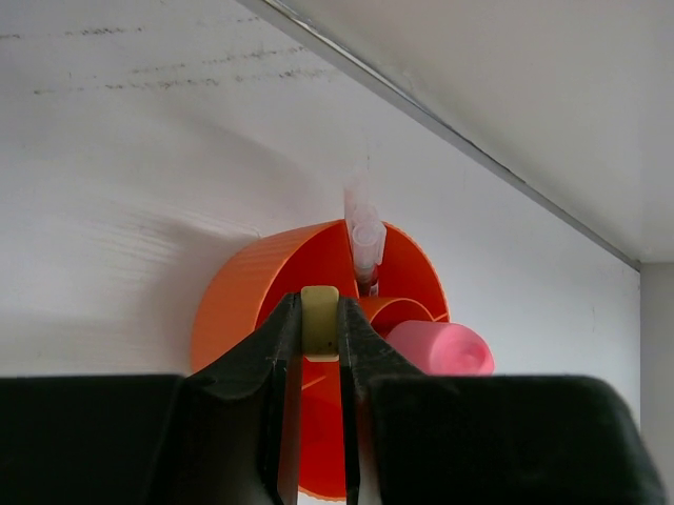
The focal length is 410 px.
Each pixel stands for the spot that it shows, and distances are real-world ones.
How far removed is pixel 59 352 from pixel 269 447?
0.642 ft

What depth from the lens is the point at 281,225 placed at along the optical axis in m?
0.304

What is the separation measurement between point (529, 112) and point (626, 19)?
132 millimetres

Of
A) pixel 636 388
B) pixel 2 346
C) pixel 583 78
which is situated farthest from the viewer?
pixel 636 388

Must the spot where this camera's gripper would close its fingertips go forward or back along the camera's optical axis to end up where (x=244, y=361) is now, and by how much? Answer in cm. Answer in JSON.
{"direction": "back", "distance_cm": 6.3}

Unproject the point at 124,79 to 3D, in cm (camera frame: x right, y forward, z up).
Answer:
(-12.7, 24.0, 10.6)

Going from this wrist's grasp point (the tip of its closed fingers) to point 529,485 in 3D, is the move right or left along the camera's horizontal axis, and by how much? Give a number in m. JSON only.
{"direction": "right", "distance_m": 0.019}

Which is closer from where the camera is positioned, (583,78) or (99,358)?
(99,358)

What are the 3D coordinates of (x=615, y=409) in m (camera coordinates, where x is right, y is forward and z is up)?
(0.022, 0.032, -0.012)

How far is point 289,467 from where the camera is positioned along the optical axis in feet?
0.313

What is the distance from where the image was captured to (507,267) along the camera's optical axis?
1.671ft

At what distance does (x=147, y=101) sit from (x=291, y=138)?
0.339 feet

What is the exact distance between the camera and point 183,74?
264 millimetres

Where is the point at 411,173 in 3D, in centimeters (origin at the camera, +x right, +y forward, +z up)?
(7.0, 40.3, 8.4)

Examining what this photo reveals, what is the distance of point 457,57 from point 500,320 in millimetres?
297

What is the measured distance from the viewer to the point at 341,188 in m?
0.344

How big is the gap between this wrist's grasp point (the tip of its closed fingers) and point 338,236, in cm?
6.4

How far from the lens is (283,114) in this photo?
31.2 cm

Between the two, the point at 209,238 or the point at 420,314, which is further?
the point at 209,238

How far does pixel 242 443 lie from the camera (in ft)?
0.176

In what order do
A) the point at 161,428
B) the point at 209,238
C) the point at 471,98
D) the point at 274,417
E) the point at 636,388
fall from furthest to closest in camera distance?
the point at 636,388, the point at 471,98, the point at 209,238, the point at 274,417, the point at 161,428

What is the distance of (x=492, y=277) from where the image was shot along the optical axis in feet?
1.594

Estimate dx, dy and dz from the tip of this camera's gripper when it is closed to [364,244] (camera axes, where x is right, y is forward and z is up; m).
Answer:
(0.017, 0.035, 0.022)

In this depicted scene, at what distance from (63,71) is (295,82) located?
156 millimetres

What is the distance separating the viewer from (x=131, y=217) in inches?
9.37

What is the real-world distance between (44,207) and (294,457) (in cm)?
19.3
